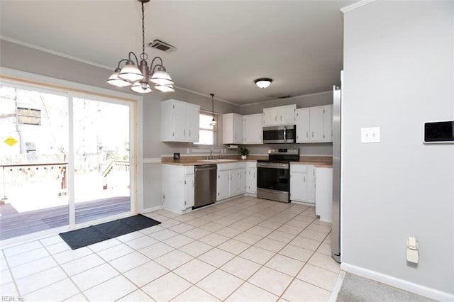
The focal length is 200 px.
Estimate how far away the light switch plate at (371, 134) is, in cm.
191.7
